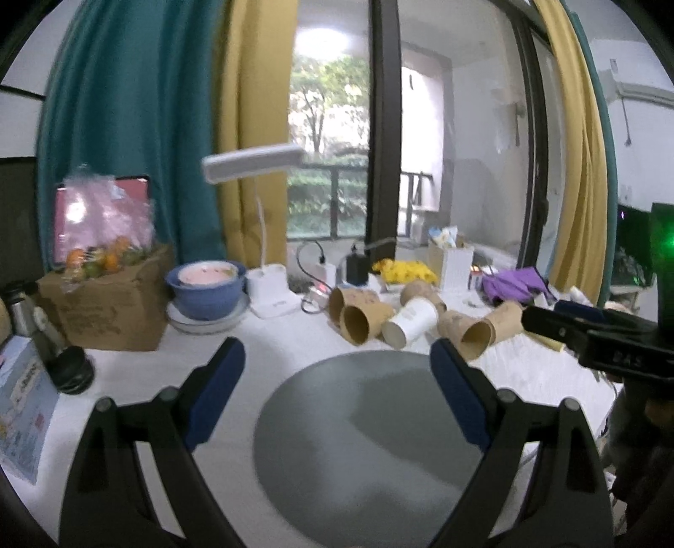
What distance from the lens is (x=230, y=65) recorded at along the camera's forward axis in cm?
33.1

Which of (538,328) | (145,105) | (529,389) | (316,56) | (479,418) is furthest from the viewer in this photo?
(316,56)

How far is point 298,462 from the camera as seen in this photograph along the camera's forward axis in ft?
0.681

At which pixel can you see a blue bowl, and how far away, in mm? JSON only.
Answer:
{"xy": [207, 292], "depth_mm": 395}

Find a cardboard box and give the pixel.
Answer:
(110, 307)

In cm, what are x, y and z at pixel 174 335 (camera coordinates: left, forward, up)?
(29.4, 39.3, -11.5)

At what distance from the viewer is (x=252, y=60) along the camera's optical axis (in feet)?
1.123

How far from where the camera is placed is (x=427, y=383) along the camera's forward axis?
323mm

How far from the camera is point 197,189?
17.16 inches

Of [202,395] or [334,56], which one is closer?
[202,395]

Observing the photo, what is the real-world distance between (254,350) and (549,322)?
0.392m

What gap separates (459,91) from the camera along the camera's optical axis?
64.2 centimetres

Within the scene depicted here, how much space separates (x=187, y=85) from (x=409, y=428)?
0.655 meters

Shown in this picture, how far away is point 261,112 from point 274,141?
6.6 cm

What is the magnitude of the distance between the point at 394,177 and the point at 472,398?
65.1 cm

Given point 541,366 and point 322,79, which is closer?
point 541,366

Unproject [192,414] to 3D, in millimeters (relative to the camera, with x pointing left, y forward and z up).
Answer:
(45, 63, -45)

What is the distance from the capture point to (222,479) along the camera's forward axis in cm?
17.2

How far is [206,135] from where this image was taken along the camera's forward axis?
38.7cm

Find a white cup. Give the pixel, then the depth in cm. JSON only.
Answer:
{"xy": [410, 321], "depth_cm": 39.7}

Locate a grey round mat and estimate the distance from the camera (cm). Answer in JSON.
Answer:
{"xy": [366, 426], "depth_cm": 25.7}

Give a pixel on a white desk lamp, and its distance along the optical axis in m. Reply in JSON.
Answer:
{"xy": [269, 290], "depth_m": 0.523}
